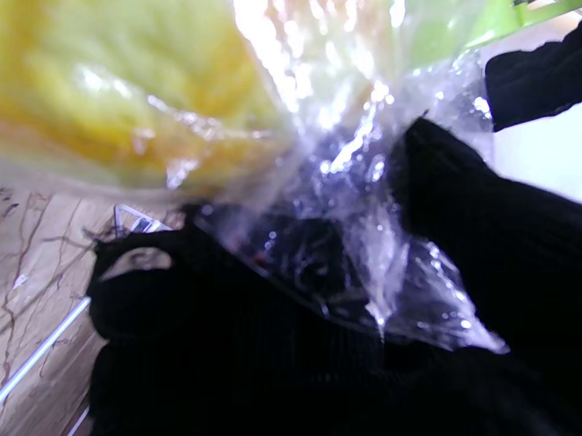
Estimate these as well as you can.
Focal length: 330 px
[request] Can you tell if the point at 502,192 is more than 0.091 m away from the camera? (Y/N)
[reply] N
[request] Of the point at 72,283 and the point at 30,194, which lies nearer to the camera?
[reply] the point at 30,194
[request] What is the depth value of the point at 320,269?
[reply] approximately 0.080 m
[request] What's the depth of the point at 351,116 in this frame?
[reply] approximately 0.092 m
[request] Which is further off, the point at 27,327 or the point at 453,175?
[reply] the point at 27,327
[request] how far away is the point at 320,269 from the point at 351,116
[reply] approximately 0.044 m
